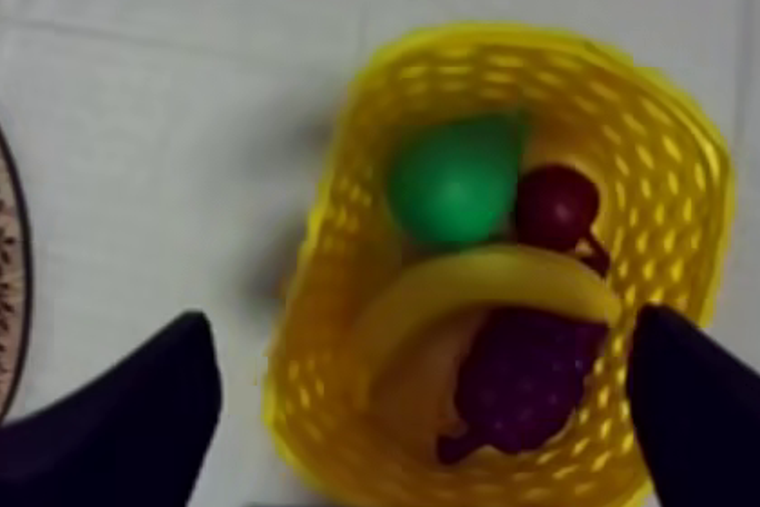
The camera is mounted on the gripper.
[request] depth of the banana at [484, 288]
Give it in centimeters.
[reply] That's 33.1 centimeters.
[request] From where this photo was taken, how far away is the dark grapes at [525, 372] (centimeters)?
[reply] About 32.6 centimeters.
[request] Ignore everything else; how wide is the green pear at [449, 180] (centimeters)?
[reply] Probably around 6.2 centimeters.
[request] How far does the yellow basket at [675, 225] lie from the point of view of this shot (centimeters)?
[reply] Approximately 33.7 centimeters.
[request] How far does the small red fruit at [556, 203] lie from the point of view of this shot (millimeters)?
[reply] It's roughly 340 millimeters from the lens.
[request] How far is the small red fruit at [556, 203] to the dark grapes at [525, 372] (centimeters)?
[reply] It's about 8.3 centimeters.
